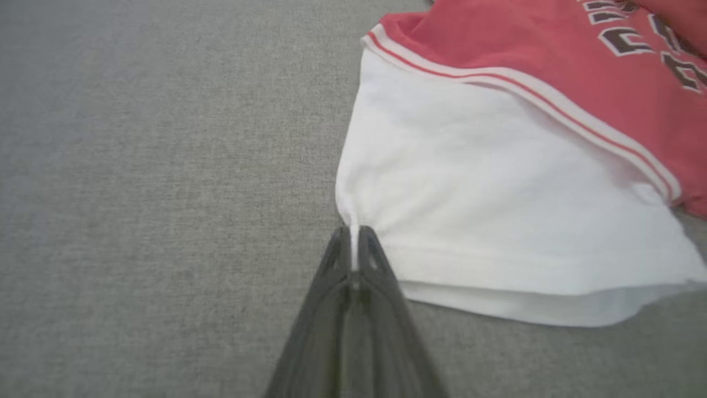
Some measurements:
What's the distance from my viewpoint to pixel column 108, row 69, in m? 0.135
Which of these two is further from the camera: pixel column 519, row 126, pixel column 447, row 301? pixel column 519, row 126
Find the distance between pixel column 644, row 148 and pixel column 580, row 352. I need it in m. 0.087
Pixel column 644, row 148 is how far from the camera, in m? 0.105
Is it more than 0.2 meters from the camera to pixel column 117, row 242? (yes/no) no
Pixel column 580, row 352 closer than pixel column 460, row 51? (yes/no) yes
